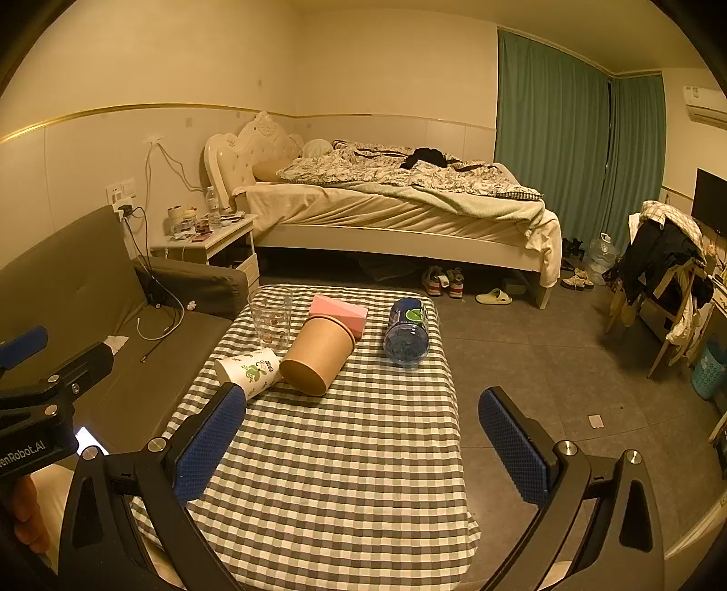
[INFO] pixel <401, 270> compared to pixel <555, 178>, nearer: Pixel <401, 270>
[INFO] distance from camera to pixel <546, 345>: 1.26 meters
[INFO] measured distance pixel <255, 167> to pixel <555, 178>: 3.02 meters
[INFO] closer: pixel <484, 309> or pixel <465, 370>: Pixel <465, 370>
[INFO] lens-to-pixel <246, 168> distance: 1.58 meters
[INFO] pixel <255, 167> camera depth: 1.67 meters
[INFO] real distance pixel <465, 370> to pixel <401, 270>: 0.86 meters
